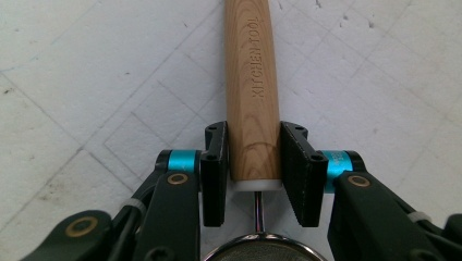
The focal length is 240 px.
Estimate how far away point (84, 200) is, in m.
0.100
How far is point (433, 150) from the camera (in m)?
0.109
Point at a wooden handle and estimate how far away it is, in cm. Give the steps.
Location: (252, 107)
Opposite edges: (227, 90), (276, 89)
Apparent span = sqrt((276 - 227)**2 + (90 - 89)**2) = 49 px
True span ~ 1.8 cm
Depth = focal length * true span / apparent span = 240 * 1.8 / 49 = 8.8 cm
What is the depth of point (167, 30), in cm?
11.9
